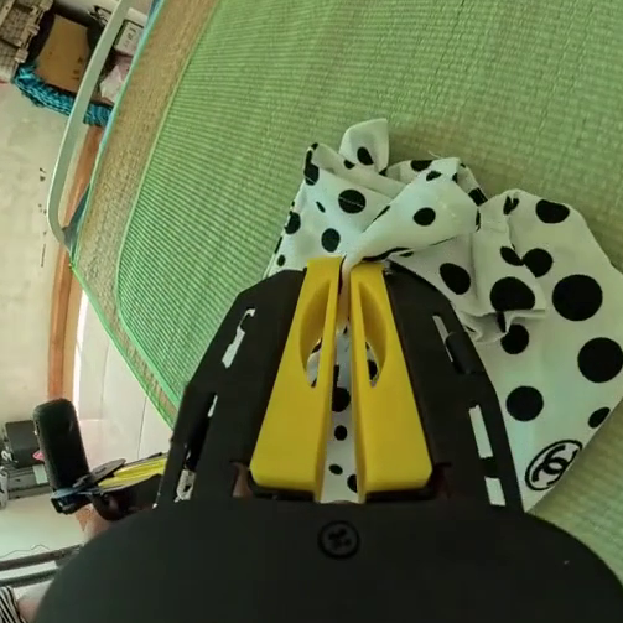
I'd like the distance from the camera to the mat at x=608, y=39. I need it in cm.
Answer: 13 cm
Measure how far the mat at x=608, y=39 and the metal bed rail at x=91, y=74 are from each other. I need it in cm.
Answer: 90 cm
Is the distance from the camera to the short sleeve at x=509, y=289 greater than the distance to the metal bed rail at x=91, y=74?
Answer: no
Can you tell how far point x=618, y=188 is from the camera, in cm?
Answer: 14 cm
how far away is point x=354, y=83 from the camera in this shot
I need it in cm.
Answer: 26 cm
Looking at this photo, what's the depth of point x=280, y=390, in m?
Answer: 0.08 m
